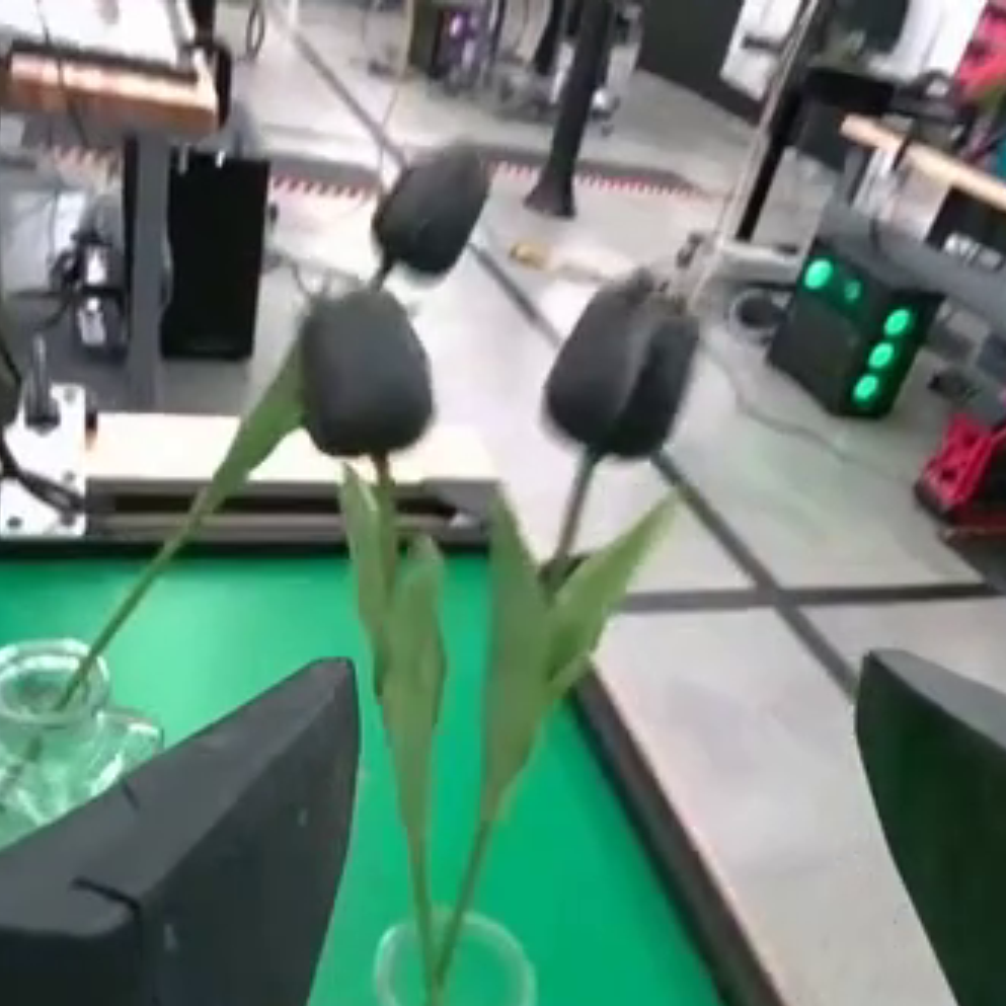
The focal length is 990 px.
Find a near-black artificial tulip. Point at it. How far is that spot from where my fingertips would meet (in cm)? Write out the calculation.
Where the fingertips would meet: at (595, 707), depth ≈ 10.9 cm
Near-black artificial tulip: at (360, 351), depth ≈ 24.7 cm
Ahead = object depth - fingertip depth = 24.7 - 10.9 = 13.8 cm
Right of the fingertips ≈ -4.5 cm
Down from the fingertips ≈ -6.6 cm
Distance = √(ahead² + right² + down²) = √(13.8² + (-4.5)² + (-6.6)²) = 15.9 cm
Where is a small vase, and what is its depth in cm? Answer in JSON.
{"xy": [50, 749], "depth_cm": 36.2}
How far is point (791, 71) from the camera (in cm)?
354.5
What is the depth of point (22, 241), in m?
2.48
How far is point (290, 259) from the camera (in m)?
3.13
